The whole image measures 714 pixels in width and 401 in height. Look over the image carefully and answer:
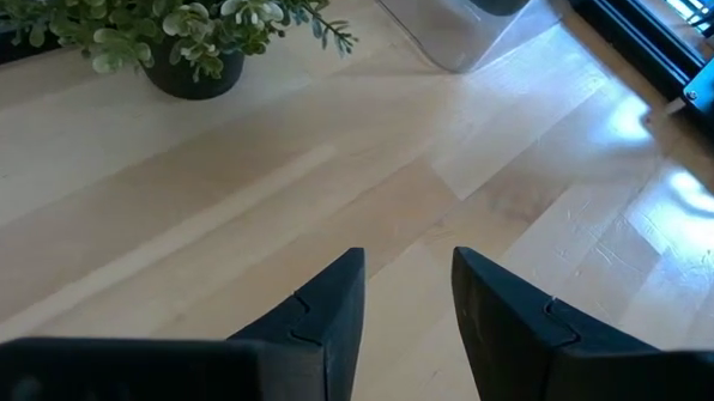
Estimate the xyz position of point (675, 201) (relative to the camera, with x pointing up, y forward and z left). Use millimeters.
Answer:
(-1, 361, -303)

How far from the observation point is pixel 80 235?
206 millimetres

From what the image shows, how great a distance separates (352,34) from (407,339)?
9.90 inches

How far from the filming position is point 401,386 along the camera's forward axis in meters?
0.22

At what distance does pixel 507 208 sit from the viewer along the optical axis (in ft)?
0.98

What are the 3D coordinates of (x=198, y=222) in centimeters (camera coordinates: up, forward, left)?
(-1.3, 22.7, 9.3)

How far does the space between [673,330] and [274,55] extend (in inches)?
14.76

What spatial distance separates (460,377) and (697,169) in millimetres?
362

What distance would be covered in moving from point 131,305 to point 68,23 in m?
0.13

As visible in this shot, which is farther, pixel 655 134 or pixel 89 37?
pixel 655 134

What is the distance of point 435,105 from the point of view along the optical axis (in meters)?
0.32

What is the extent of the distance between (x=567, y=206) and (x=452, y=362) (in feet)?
0.56

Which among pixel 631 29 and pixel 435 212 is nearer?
pixel 435 212

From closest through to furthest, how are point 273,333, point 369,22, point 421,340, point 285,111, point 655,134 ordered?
point 273,333 < point 421,340 < point 285,111 < point 369,22 < point 655,134

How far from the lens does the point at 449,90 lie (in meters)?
0.34

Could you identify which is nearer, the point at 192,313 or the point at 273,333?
the point at 273,333

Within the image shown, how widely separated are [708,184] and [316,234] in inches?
16.28

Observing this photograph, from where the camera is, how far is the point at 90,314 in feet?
0.63

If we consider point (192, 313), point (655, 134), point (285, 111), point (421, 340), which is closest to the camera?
point (192, 313)

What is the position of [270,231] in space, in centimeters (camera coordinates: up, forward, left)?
(-1.9, 23.7, 5.3)

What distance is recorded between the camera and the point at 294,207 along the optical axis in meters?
0.25

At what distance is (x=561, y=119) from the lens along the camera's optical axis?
364 millimetres

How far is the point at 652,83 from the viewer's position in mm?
437
